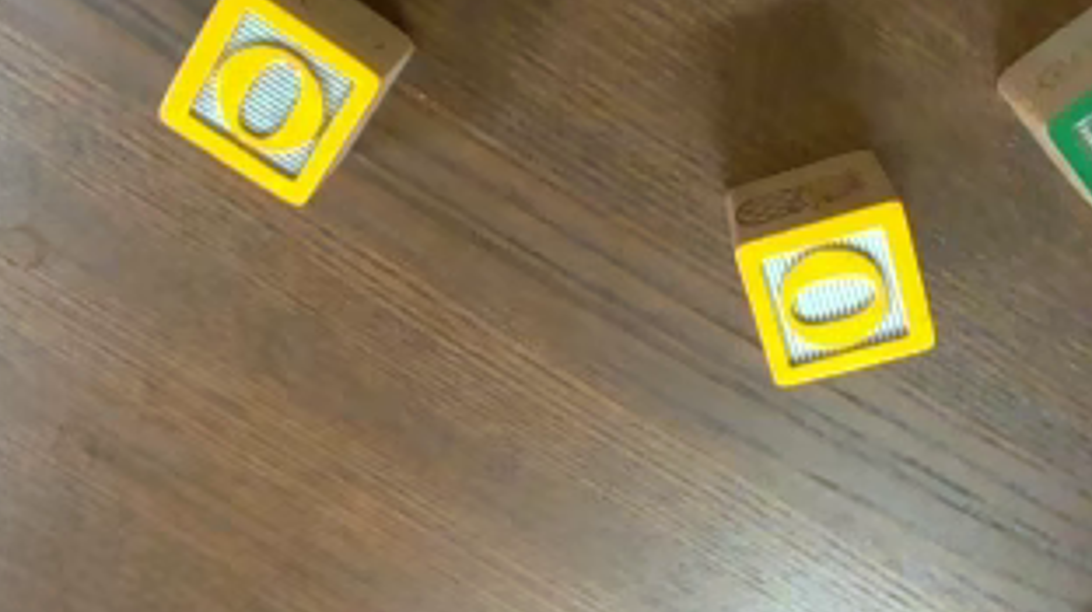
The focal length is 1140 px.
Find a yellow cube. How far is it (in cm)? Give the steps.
Location: (299, 57)
Opposite edges: (206, 26), (360, 129)
Span in pixels = √((360 - 206)² + (129 - 26)²) = 185 px
Actual span ≈ 3.1 cm
Distance from the camera = focal length × actual span / span in pixels = 1140 × 3.1 / 185 = 19.1 cm
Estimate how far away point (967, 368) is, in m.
0.241
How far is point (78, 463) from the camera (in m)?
0.269
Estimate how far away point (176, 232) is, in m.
0.243
